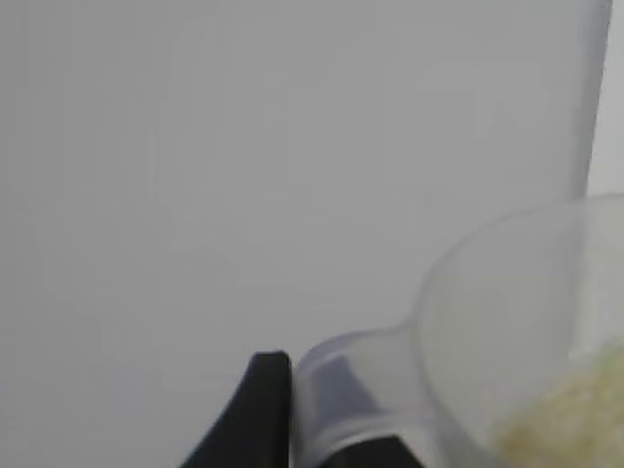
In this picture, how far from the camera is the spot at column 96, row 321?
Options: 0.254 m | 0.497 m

0.497 m

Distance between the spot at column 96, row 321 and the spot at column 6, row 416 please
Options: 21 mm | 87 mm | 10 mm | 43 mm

87 mm

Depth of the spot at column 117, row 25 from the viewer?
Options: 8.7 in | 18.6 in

18.6 in

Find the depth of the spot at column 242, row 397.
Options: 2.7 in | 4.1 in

4.1 in

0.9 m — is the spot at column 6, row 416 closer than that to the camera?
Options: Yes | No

Yes

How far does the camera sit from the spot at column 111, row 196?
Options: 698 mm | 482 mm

482 mm

